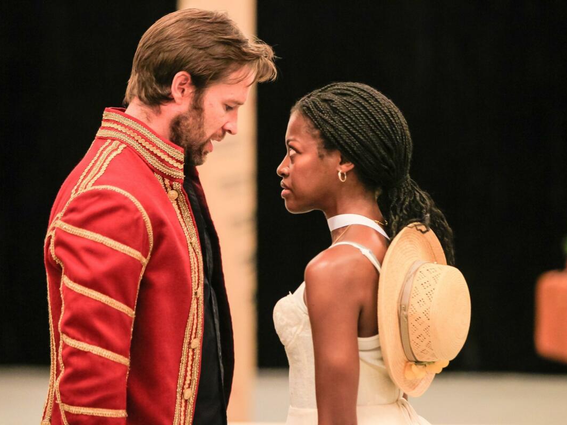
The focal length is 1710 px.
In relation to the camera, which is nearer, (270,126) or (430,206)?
(430,206)

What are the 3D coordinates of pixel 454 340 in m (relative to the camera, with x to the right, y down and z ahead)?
(0.43, 0.32, 4.30)

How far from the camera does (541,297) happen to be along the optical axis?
1005 cm

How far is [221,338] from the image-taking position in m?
4.61

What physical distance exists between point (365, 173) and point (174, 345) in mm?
746

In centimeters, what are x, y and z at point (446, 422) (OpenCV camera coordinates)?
(92, 119, 970)

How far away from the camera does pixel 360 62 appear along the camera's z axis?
12126mm

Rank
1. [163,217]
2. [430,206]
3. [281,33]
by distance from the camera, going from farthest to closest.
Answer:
[281,33], [430,206], [163,217]

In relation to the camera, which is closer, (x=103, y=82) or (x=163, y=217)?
(x=163, y=217)

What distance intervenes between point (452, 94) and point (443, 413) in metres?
2.86

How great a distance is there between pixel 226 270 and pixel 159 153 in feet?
15.3

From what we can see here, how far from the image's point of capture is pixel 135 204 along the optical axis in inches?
146

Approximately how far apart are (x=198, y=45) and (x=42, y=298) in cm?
883

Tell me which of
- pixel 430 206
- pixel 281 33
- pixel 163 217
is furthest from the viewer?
pixel 281 33

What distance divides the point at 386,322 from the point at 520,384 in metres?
8.20

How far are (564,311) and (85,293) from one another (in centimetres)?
633

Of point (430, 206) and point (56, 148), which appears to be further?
point (56, 148)

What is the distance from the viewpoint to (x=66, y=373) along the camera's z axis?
3.49m

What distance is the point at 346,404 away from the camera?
13.0 feet

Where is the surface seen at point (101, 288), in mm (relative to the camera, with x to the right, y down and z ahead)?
(-376, 156, 3523)

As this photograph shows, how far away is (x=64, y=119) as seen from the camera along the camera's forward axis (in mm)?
12506

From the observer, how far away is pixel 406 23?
12.1 metres

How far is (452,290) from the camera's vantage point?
4.24 m
